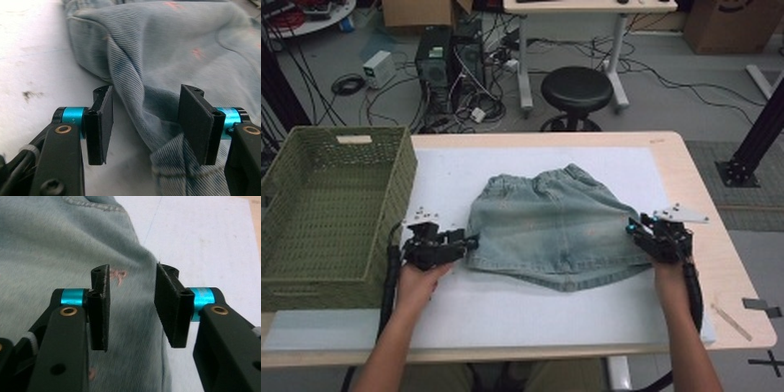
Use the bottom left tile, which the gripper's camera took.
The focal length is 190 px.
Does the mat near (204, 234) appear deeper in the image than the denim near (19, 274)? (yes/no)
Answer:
yes
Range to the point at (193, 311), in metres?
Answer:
Relative to the camera, the point at (193, 311) sits at a depth of 0.086 metres.
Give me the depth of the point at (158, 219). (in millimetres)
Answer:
From the lens, the point at (158, 219) is about 245 millimetres away.
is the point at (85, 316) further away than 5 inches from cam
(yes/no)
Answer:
no
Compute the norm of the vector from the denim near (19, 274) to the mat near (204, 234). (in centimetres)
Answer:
distance from the denim near (19, 274) to the mat near (204, 234) is roughly 20.5 centimetres
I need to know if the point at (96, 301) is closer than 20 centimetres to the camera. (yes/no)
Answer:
yes
